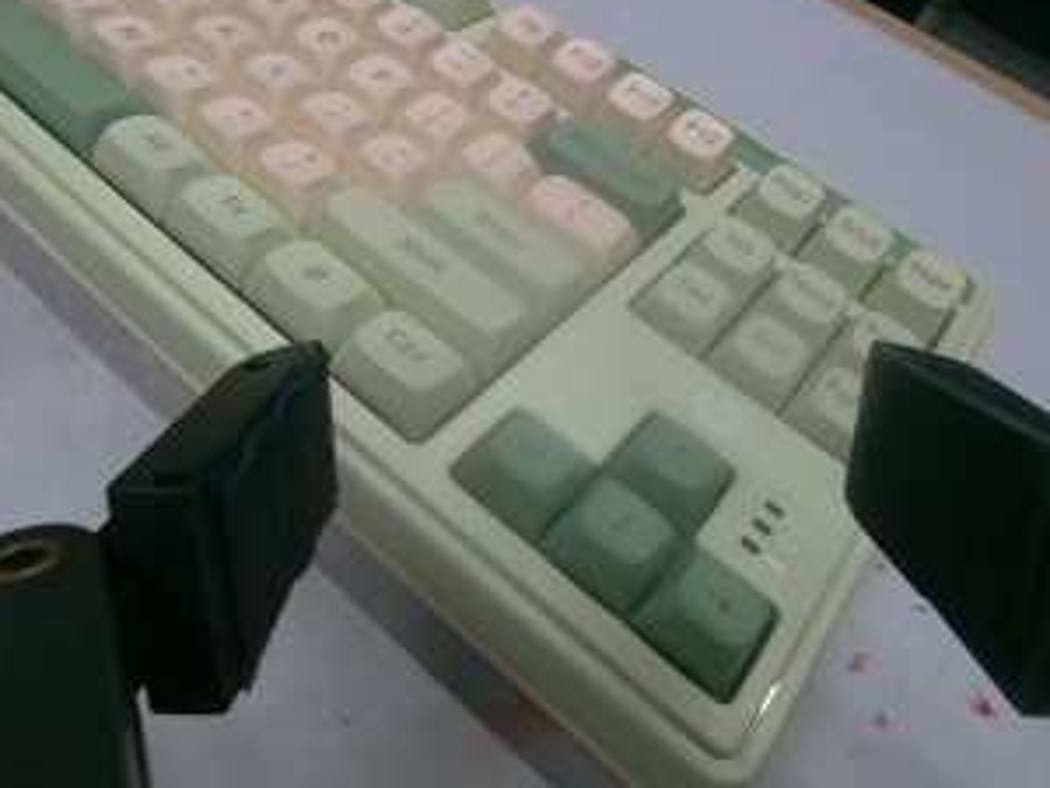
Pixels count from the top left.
Question: If you extend the line from the Ctrl key at x=400, y=369 through the green spacebar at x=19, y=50 beyond the green spacebar, does it keep heading right or left horizontally?
Answer: left

Question: Going straight to the green spacebar from the Ctrl key at x=400, y=369, does the wrist move toward the image's right or left side?
Answer: left

